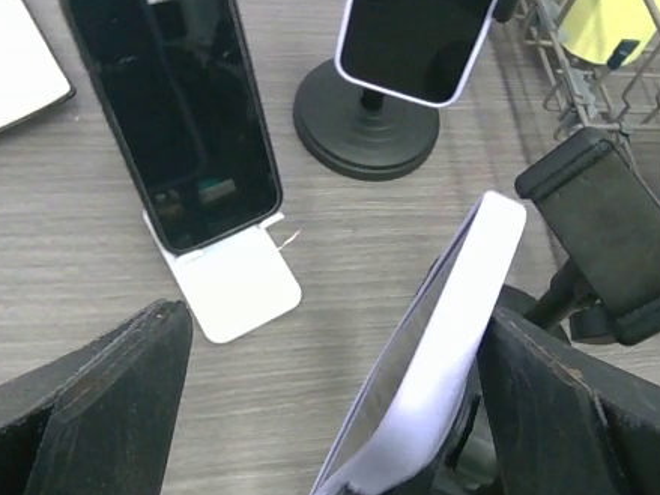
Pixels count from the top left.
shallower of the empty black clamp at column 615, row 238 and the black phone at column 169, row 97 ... The empty black clamp
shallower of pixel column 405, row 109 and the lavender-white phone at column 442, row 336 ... The lavender-white phone at column 442, row 336
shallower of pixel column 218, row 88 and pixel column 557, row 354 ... Pixel column 557, row 354
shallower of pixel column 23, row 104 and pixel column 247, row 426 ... Pixel column 247, row 426
